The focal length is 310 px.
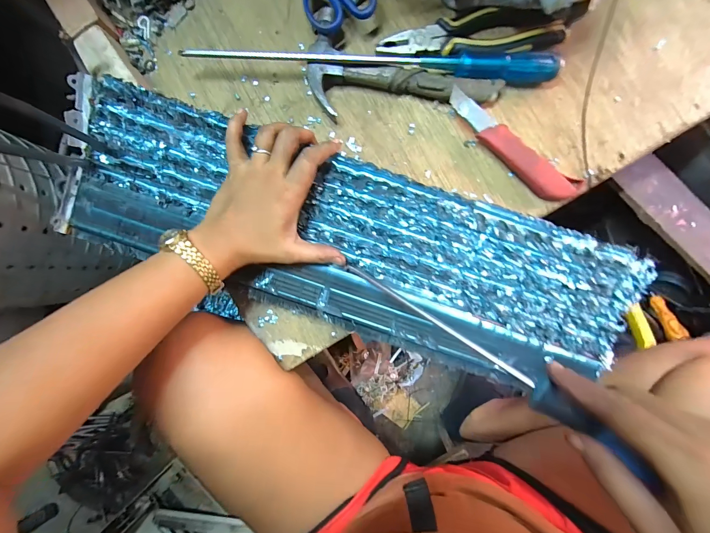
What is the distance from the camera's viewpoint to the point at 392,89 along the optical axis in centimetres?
33.7

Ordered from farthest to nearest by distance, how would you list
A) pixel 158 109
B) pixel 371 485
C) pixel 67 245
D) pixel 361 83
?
pixel 67 245
pixel 371 485
pixel 361 83
pixel 158 109

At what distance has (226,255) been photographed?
10.86 inches

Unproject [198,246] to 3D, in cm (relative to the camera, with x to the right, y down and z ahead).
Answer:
(-13.3, -1.7, 26.7)

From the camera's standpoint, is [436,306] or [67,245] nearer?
[436,306]

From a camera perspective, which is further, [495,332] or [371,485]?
[371,485]

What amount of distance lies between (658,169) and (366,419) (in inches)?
24.96

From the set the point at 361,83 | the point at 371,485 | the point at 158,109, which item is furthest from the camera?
the point at 371,485

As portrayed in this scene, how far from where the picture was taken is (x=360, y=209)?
0.318 metres

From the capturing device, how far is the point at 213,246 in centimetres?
27.2

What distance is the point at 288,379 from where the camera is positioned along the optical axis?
35.3 centimetres

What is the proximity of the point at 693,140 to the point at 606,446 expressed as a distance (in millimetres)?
564

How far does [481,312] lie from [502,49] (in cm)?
26.9

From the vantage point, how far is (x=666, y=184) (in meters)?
0.440

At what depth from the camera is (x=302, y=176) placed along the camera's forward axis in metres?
0.280

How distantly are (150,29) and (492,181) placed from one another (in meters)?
0.417

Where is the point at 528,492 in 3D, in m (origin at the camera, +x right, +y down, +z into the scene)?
(0.213, 0.277, 0.387)

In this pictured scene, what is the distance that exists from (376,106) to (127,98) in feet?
0.812

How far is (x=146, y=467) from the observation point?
69.9cm

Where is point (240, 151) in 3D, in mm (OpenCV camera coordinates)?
(-106, -107, 292)

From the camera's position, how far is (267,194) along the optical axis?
0.282 m

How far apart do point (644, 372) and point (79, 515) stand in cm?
112.6
